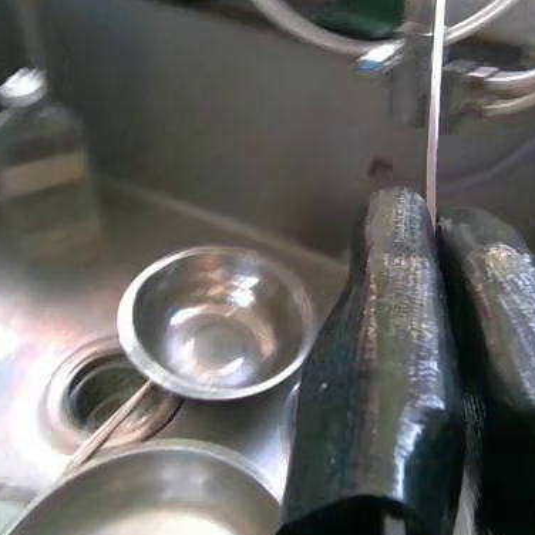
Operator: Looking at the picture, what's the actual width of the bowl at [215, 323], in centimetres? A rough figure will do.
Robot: Approximately 15 cm.
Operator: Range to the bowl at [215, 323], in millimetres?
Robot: Approximately 476 mm.
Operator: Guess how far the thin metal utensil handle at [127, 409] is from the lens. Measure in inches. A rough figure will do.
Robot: Approximately 16 in.
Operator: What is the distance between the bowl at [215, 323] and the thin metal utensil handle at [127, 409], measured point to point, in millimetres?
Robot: Approximately 93 mm.
